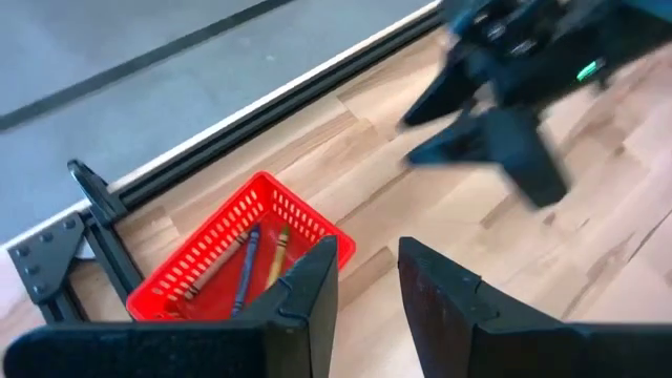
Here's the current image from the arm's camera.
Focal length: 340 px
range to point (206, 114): 139 cm
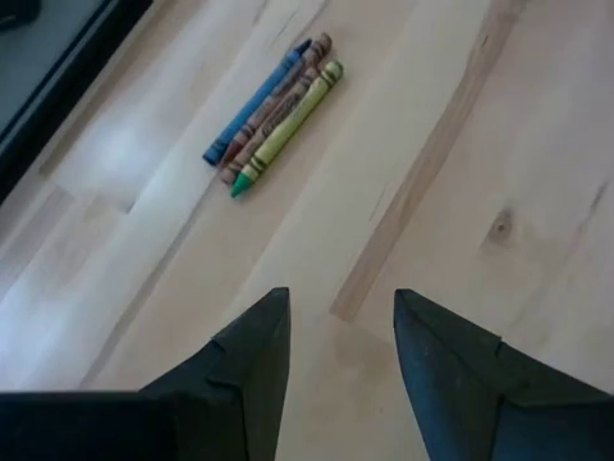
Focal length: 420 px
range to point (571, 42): 20 cm
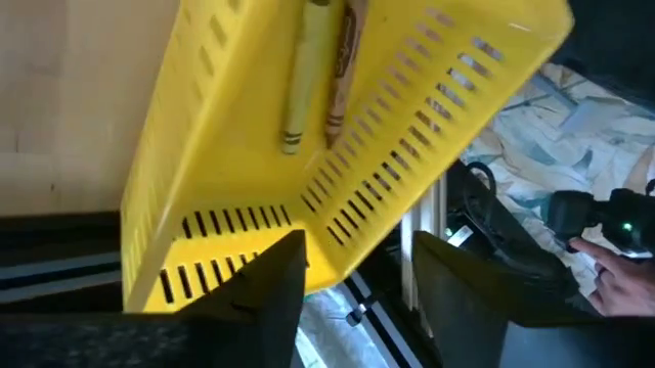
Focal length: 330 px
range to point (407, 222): 19 cm
